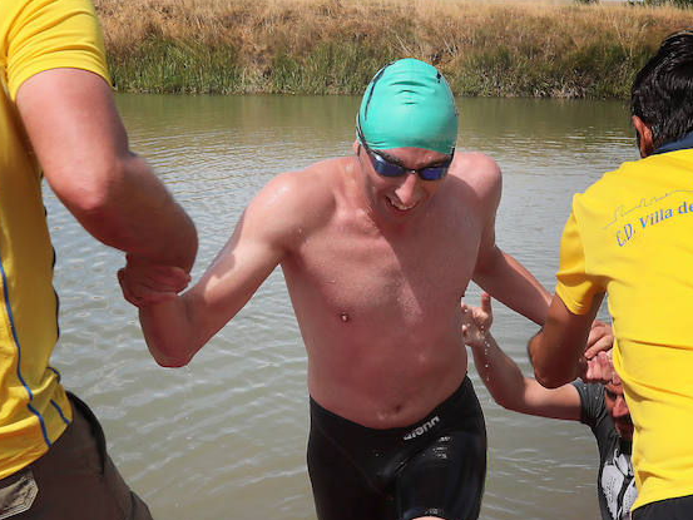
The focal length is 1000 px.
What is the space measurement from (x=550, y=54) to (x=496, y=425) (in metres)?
22.8

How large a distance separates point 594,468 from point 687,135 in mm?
4768

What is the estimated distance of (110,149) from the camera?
1.84 m

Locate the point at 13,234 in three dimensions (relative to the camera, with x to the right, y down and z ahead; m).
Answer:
(-0.62, -0.04, 1.94)

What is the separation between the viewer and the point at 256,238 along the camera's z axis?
2974 millimetres

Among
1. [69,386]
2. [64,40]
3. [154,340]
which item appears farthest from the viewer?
[69,386]

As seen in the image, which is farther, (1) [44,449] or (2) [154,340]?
(2) [154,340]

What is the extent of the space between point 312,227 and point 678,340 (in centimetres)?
138

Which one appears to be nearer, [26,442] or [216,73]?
[26,442]

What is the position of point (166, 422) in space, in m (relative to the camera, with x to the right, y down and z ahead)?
(-1.30, 1.19, 7.33)

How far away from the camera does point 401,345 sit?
10.3 feet

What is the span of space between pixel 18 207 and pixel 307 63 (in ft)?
85.7

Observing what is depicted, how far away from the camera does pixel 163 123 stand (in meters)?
20.7

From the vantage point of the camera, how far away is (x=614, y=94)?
28375 millimetres

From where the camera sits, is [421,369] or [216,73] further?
[216,73]

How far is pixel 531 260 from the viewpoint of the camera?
10.6 meters

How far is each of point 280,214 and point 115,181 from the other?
3.91 ft

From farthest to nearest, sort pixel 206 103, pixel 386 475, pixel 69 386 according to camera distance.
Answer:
pixel 206 103
pixel 69 386
pixel 386 475

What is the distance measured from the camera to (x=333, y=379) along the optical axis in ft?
10.7

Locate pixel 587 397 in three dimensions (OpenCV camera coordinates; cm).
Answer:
(93, 53, 378)

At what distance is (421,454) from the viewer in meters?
3.09

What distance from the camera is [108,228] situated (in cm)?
191

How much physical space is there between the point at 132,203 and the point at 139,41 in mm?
26666
